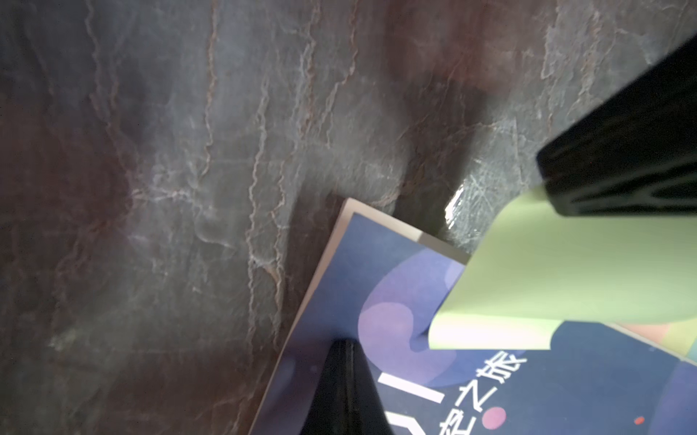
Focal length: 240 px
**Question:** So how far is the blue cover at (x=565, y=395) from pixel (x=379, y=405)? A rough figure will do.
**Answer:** ~11 centimetres

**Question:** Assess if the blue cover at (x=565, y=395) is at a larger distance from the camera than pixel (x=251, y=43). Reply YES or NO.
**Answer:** YES

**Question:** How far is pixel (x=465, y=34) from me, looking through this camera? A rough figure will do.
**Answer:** ~10 centimetres

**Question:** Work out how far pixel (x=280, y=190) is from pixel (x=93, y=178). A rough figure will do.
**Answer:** ~6 centimetres

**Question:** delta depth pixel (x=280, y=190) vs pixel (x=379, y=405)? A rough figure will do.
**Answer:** ~3 centimetres

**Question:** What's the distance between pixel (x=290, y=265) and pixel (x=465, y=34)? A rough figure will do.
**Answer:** ~11 centimetres

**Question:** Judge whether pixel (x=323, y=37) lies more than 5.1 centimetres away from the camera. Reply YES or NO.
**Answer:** YES

